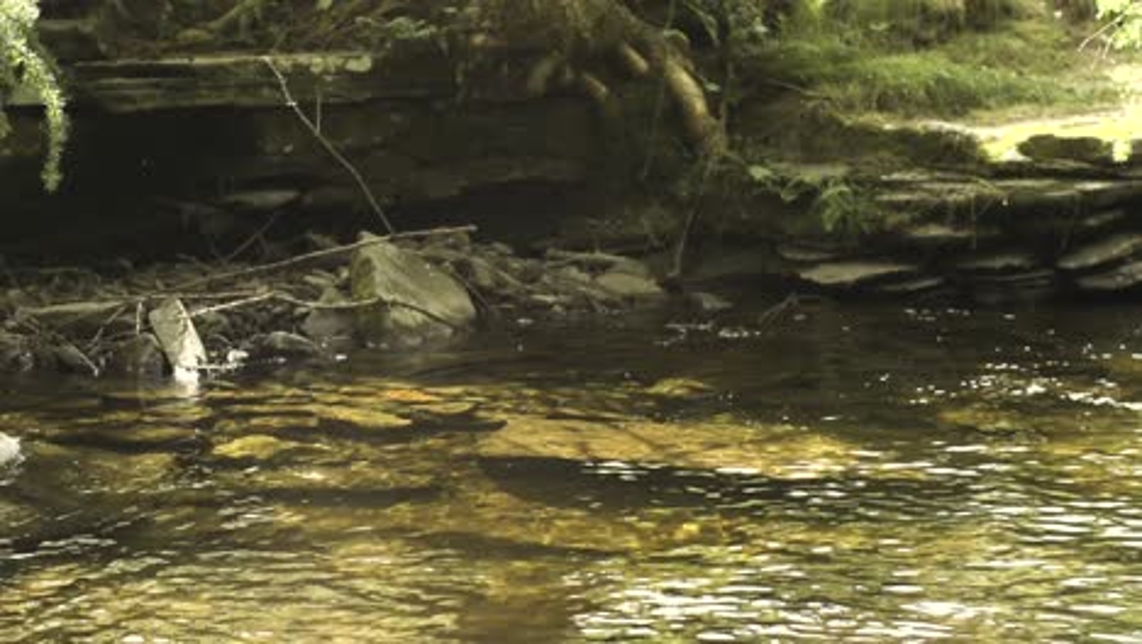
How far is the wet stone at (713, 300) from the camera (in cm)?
2160.9
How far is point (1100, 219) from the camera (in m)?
20.008
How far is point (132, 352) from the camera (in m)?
17.969
